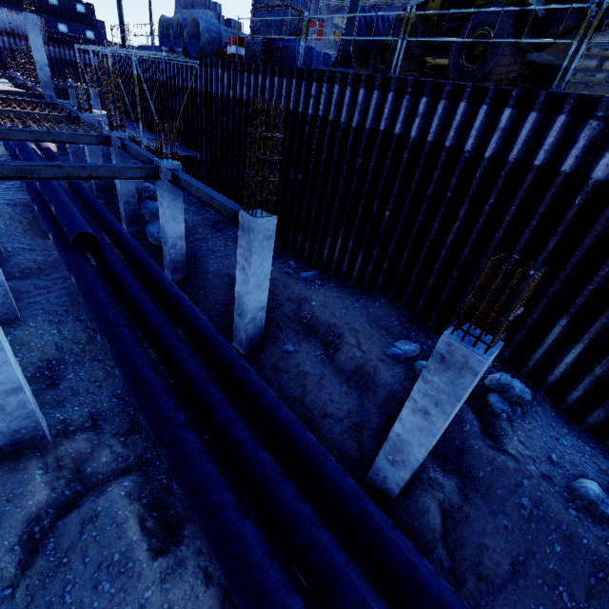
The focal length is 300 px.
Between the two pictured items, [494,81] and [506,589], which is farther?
[494,81]

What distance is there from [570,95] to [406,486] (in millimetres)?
7890

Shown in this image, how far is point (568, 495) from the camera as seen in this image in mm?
5516

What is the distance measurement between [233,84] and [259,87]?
6.28 feet

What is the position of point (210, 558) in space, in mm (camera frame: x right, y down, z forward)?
(-1658, 4486, 5387)

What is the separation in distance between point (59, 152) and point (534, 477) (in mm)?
31469

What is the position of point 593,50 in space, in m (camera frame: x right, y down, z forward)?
(5.75, -5.05, 6.06)

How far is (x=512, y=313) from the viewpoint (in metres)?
3.45

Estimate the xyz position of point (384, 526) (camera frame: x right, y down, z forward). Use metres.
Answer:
(1.21, 3.33, 4.57)

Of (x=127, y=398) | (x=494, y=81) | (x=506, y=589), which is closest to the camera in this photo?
(x=506, y=589)

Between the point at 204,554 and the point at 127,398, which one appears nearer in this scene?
the point at 204,554

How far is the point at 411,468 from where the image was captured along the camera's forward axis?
5102mm

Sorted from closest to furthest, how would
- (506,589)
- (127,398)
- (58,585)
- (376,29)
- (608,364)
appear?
1. (58,585)
2. (506,589)
3. (608,364)
4. (127,398)
5. (376,29)

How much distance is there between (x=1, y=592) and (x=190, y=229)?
40.8 feet

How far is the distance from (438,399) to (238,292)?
5.35 meters

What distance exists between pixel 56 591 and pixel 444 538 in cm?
608

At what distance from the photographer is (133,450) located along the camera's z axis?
6.78m

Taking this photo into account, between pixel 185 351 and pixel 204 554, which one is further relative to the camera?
pixel 185 351

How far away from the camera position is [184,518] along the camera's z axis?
5.93m

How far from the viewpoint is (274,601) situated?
368cm

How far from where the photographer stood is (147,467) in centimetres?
659

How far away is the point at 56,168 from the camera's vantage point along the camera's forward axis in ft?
26.2

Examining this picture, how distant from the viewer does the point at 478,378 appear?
13.6ft
